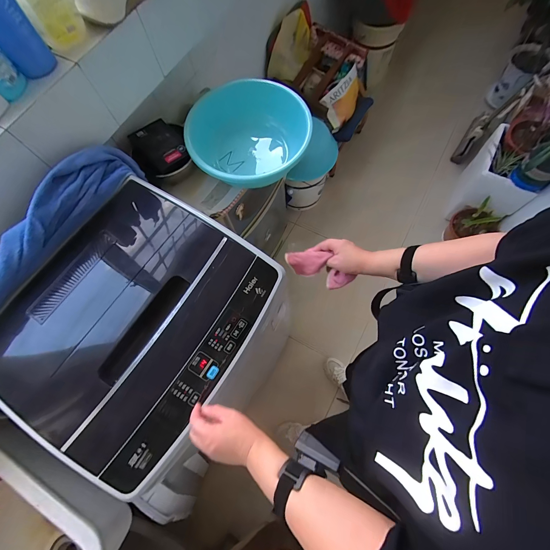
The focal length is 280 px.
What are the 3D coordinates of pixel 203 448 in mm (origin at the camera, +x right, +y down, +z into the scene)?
(-108, 262, 420)

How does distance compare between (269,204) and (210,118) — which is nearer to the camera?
(210,118)

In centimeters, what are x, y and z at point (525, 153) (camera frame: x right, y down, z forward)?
(90.4, -44.0, 100.1)

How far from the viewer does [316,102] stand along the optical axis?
1.147 meters

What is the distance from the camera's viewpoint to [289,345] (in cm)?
154.2

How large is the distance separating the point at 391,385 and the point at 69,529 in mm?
699

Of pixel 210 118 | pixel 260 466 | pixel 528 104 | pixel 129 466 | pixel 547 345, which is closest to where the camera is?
pixel 547 345

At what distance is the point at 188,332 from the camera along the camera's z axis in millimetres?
639

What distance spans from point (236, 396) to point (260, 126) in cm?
121.5

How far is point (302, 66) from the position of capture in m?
1.097

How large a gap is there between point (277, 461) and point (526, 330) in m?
0.335

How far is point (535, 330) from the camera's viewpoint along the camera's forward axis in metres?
0.190

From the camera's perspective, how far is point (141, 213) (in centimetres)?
101.0

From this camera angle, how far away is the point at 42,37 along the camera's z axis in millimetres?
536

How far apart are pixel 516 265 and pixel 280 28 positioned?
47.03 inches

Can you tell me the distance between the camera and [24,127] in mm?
527

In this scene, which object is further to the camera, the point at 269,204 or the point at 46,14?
the point at 269,204

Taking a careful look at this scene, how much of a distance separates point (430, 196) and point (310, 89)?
2.958 feet

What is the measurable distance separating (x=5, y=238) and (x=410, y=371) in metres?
0.715

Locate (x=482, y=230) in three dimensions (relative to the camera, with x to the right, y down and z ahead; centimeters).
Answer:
(90.0, -19.0, 119.9)

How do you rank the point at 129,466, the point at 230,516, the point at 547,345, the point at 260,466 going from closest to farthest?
the point at 547,345 → the point at 260,466 → the point at 129,466 → the point at 230,516

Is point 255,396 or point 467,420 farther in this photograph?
point 255,396

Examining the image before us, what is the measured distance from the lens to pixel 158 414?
1.670ft
